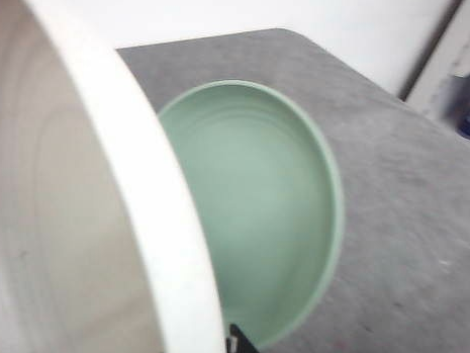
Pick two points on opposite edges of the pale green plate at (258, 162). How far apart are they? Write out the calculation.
True size ≈ 18.3 cm
Edge pixels: (228, 81), (305, 317)
Apparent size = √((305 - 228)² + (317 - 81)²) = 248 px
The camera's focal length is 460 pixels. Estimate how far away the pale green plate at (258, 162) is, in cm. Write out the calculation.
Distance = focal length · true size / apparent size = 460 · 18.3 / 248 = 33.9 cm
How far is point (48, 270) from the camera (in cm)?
20.8
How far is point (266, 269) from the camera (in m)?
0.344
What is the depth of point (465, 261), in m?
0.535
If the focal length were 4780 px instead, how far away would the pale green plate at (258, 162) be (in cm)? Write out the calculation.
Distance = focal length · true size / apparent size = 4780 · 18.3 / 248 = 352.7 cm
